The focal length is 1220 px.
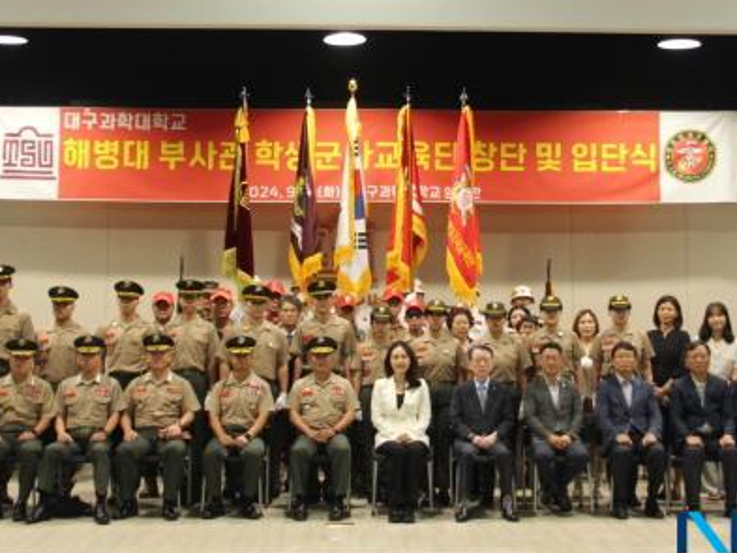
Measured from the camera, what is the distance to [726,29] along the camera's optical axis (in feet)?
22.2

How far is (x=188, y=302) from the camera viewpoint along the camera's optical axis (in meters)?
8.69

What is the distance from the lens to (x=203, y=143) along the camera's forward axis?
35.6 feet

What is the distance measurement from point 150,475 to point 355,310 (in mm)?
2449

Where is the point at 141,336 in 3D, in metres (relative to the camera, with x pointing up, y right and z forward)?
(-0.43, -1.63, 8.70)

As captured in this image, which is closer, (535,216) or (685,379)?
(685,379)

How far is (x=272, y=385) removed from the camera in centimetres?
866

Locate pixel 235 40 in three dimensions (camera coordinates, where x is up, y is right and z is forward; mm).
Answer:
(1935, -1090, 9934)

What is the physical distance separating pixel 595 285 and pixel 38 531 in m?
6.07

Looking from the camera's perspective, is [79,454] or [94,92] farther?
[94,92]

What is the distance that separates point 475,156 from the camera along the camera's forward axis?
10.9 metres

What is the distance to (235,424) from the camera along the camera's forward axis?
26.7 ft

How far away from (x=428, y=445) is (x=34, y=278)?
16.3 ft

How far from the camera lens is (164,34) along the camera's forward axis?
9.76 meters

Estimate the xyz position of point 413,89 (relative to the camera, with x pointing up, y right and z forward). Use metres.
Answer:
(1.71, 0.41, 11.10)

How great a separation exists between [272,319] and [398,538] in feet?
9.37

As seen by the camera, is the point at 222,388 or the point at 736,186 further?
the point at 736,186

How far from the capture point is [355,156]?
1060 centimetres

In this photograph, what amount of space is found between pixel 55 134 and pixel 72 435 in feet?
12.0

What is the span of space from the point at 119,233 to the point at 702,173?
5.36 metres

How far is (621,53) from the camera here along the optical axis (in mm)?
10379
